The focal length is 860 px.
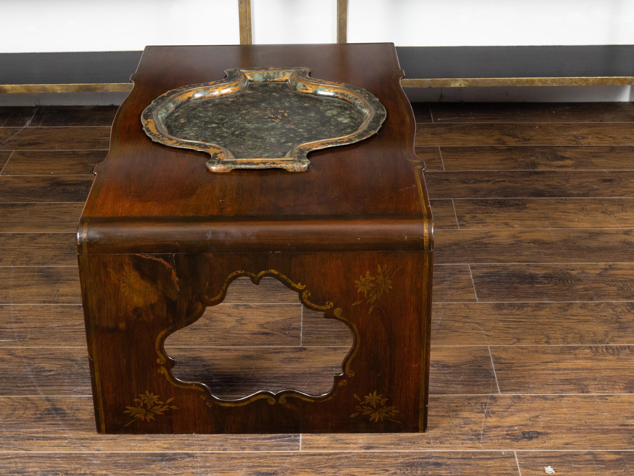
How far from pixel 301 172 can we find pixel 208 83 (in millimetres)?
498

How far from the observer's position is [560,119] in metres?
3.08

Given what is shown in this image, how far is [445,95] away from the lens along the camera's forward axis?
3190mm

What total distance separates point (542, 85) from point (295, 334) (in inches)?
52.2

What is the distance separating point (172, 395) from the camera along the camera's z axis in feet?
5.50

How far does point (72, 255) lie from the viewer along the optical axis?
2323 mm

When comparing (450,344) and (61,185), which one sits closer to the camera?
(450,344)

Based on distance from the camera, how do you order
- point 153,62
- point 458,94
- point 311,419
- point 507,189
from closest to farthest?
1. point 311,419
2. point 153,62
3. point 507,189
4. point 458,94

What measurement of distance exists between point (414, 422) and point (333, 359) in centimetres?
30

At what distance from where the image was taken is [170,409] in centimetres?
169

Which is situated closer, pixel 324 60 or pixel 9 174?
pixel 324 60

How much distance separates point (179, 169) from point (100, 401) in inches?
19.0

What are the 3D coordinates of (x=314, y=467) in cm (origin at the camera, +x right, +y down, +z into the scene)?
(-1, 44, 164)

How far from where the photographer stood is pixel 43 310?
210cm

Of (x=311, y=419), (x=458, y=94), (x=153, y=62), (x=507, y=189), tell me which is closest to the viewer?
(x=311, y=419)

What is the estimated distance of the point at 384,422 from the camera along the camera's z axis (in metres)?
1.71

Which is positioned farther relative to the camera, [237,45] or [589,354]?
[237,45]

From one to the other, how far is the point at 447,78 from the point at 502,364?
1166mm

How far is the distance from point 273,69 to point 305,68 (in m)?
0.08

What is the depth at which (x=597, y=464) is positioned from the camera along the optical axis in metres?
1.64

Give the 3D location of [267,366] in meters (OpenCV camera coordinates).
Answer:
(-0.11, 0.29, 1.92)

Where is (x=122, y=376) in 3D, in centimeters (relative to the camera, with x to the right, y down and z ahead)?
(-37, 27, 164)

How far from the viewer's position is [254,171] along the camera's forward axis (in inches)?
65.4
